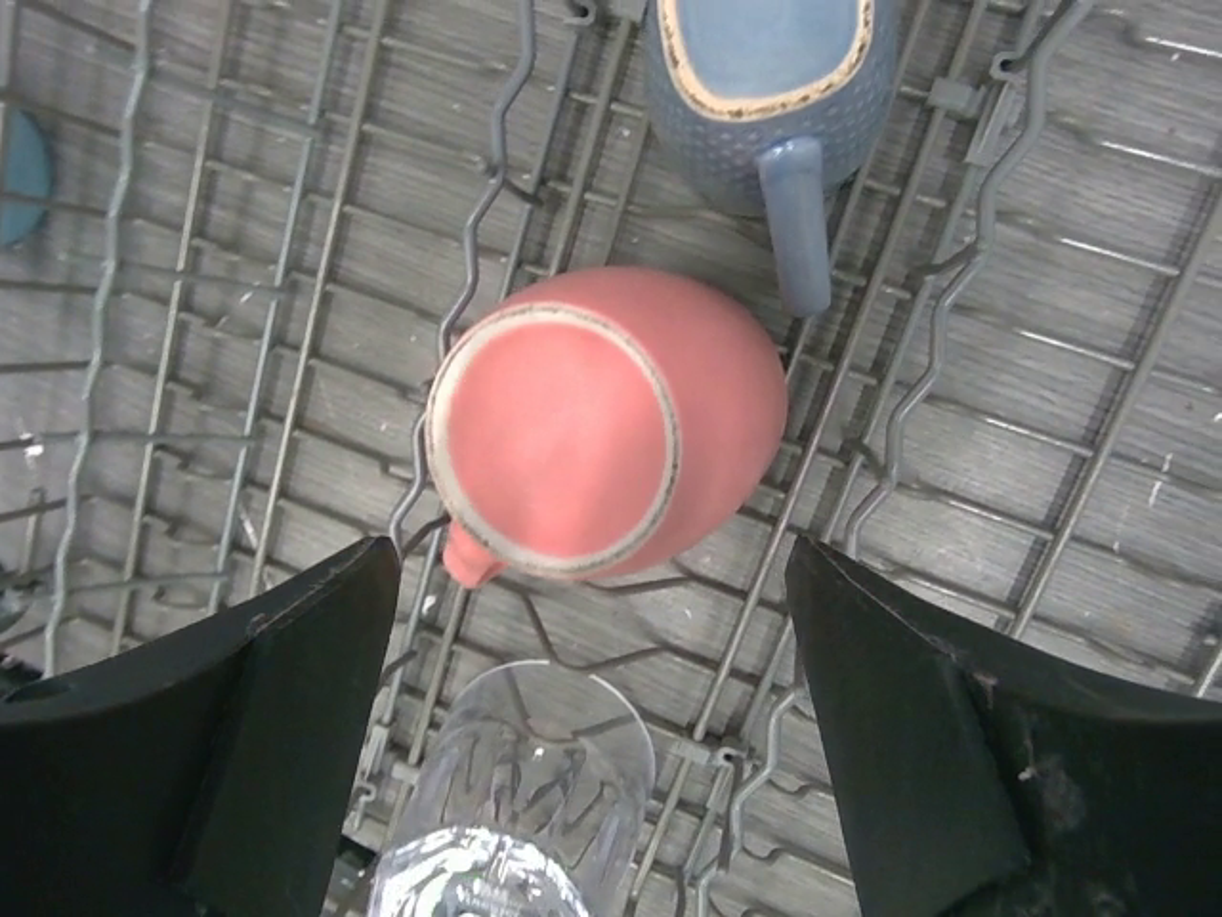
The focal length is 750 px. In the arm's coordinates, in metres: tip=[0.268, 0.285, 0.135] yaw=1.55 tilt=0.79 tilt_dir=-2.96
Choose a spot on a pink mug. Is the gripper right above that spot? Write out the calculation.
Pink mug: pixel (602, 430)
Spot straight below the gripper: (595, 550)
Offset right in the picture ≈ 0.001 m
Offset up in the picture ≈ 0.025 m
Picture right, in the arm's axes = (cos(yaw), sin(yaw)) = (cos(1.55), sin(1.55)) = (0.021, 1.000)
Picture up, in the arm's axes = (-sin(yaw), cos(yaw)) = (-1.000, 0.021)
Move = offset right · picture right + offset up · picture up = 0.001 · (0.021, 1.000) + 0.025 · (-1.000, 0.021) = (-0.025, 0.002) m
Goal = tip + move = (0.268, 0.285) + (-0.025, 0.002) = (0.243, 0.287) m
Length of the move = √((-0.025)² + 0.002²) = 0.025 m
Lined up (within 0.02 m)? 0.025 ≥ 0.02, so no
